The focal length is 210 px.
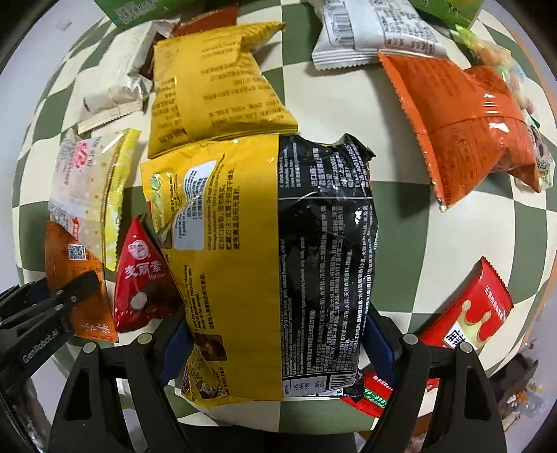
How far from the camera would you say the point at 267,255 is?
70 mm

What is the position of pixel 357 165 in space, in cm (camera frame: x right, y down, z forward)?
(2.9, -2.6, 7.2)

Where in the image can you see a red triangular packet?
[142,275]

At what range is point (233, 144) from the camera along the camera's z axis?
0.076 metres

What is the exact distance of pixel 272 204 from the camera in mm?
67

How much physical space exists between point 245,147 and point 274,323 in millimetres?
66

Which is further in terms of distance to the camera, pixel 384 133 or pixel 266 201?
pixel 384 133

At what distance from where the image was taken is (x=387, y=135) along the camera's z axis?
0.290ft

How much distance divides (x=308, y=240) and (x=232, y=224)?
2.5 centimetres

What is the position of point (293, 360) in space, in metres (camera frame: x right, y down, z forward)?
(0.007, 0.051, 0.079)

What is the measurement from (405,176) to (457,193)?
3.0cm

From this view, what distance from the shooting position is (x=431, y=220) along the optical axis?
0.285 feet

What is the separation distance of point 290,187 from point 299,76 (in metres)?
0.082

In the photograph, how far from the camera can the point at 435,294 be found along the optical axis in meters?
0.090

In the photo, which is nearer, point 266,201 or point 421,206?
point 266,201

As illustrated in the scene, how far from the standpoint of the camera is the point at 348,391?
0.086 meters

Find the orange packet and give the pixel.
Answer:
(75, 275)

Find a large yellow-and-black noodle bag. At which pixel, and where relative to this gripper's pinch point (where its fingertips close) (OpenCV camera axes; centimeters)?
[264,258], offset (-0.5, -3.0, -5.9)

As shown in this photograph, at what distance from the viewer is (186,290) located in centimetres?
7.4
